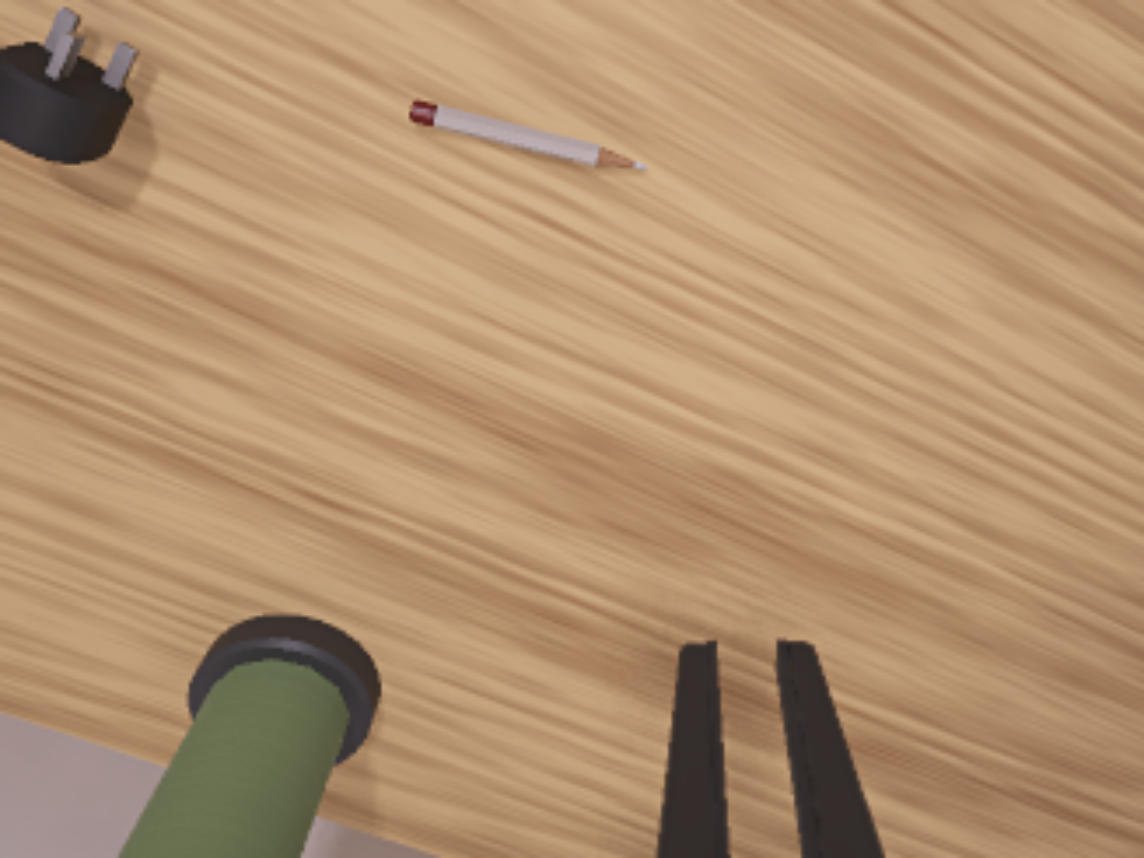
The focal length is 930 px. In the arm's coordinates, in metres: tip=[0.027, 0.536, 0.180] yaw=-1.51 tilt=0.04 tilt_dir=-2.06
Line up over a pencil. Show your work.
Pencil: at (516, 134)
Going straight down, the gripper lands at: (677, 189)
Gap right in the picture ≈ -0.064 m
Gap up in the picture ≈ 0.026 m
Picture right, in the arm's axes = (cos(yaw), sin(yaw)) = (cos(-1.51), sin(-1.51)) = (0.061, -0.998)
Picture up, in the arm's axes = (-sin(yaw), cos(yaw)) = (0.998, 0.061)
Move = gap right · picture right + gap up · picture up = -0.064 · (0.061, -0.998) + 0.026 · (0.998, 0.061) = (0.022, 0.065) m
New position = tip + move = (0.027, 0.536) + (0.022, 0.065) = (0.049, 0.601) m
Length of the move = √(0.022² + 0.065²) = 0.069 m
Lined up before moving (within 0.02 m)? 0.069 ≥ 0.02, so no
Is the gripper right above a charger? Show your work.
Charger: at (57, 96)
Going straight down, the gripper lands at: (677, 189)
Gap right in the picture ≈ -0.216 m
Gap up in the picture ≈ 0.049 m
Picture right, in the arm's axes = (cos(yaw), sin(yaw)) = (cos(-1.51), sin(-1.51)) = (0.061, -0.998)
Picture up, in the arm's axes = (-sin(yaw), cos(yaw)) = (0.998, 0.061)
Move = gap right · picture right + gap up · picture up = -0.216 · (0.061, -0.998) + 0.049 · (0.998, 0.061) = (0.036, 0.219) m
New position = tip + move = (0.027, 0.536) + (0.036, 0.219) = (0.063, 0.755) m
Length of the move = √(0.036² + 0.219²) = 0.222 m
Lined up (within 0.02 m)? 0.222 ≥ 0.02, so no
